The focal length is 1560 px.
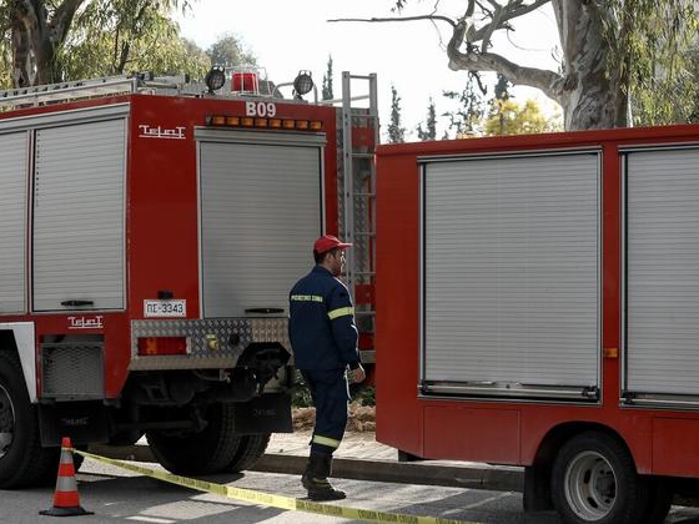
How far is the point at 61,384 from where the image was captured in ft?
38.4

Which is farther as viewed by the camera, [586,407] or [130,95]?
[130,95]

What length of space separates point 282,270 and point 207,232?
756 millimetres

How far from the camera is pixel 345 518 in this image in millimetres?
10274

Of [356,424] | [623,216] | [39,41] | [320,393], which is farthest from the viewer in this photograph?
[39,41]

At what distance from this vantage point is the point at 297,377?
40.3ft

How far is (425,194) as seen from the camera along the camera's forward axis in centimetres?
997

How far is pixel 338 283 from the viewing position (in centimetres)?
1094

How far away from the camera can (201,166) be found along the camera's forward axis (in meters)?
11.7

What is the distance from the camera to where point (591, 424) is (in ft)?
30.9

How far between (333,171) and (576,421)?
12.4 ft

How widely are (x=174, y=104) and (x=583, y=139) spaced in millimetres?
3522

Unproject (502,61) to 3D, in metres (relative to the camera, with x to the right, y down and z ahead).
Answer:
(2.50, -3.28, 25.49)

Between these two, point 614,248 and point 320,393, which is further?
point 320,393

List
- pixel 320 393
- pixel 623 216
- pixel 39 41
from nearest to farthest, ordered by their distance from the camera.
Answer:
pixel 623 216 < pixel 320 393 < pixel 39 41

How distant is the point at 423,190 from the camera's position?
9981 mm

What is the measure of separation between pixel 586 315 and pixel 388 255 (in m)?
1.46

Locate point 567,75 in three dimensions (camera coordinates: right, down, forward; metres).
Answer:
(2.73, -2.34, 19.56)

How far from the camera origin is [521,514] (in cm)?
1056

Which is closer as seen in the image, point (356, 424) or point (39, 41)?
point (356, 424)

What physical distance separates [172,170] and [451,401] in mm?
2993

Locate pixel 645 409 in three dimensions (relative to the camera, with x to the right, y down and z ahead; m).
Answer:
(1.73, 0.86, 9.12)

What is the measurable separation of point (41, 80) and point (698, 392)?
57.2 ft
